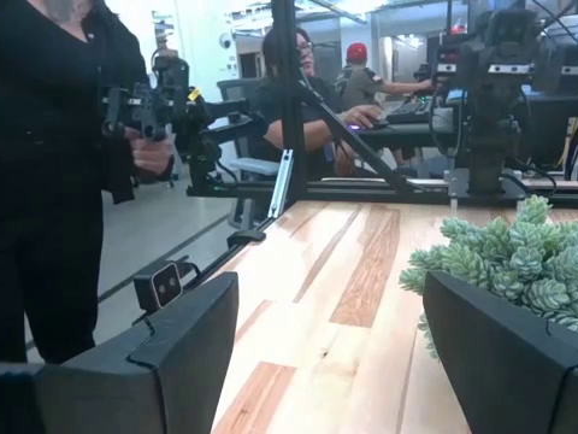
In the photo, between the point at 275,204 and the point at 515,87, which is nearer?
the point at 515,87

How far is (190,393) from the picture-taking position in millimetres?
72

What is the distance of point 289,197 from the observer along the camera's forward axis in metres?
0.825

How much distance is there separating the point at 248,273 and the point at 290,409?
24.5cm

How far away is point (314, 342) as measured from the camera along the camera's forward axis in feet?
1.274

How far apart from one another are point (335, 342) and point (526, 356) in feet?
1.101

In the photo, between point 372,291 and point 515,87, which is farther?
point 515,87

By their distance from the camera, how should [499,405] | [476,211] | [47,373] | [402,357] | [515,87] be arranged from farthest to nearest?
1. [476,211]
2. [515,87]
3. [402,357]
4. [499,405]
5. [47,373]

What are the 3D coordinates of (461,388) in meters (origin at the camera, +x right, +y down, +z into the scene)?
(0.039, 0.038, 0.086)

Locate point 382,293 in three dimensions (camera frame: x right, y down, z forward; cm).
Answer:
(11.0, 9.0, 45.8)

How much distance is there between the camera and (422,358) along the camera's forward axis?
351mm

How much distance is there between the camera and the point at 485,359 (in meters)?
0.077

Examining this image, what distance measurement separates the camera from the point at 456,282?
0.315 ft

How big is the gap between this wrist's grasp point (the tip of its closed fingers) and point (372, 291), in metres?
0.374

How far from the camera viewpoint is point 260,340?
0.401m

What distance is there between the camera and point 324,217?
2.364ft

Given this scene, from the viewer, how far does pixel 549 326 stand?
0.071 metres

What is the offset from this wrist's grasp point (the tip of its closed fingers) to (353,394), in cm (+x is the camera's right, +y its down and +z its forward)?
(4.2, 12.8, 21.3)

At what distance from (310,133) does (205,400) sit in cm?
76.1

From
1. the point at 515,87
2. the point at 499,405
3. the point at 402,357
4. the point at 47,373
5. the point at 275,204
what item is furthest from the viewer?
the point at 275,204

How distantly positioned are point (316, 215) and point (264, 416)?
1.524 feet

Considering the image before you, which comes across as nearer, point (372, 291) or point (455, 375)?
point (455, 375)

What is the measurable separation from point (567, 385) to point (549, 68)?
512 millimetres

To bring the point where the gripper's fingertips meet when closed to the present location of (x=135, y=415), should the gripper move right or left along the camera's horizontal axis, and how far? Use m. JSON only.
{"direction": "left", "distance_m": 0.033}

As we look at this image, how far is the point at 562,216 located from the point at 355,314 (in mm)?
433

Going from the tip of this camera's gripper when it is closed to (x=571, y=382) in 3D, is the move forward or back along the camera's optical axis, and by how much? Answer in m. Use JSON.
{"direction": "back", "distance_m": 0.053}

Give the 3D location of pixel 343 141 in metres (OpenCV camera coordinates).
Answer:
(0.117, -0.160, 0.831)
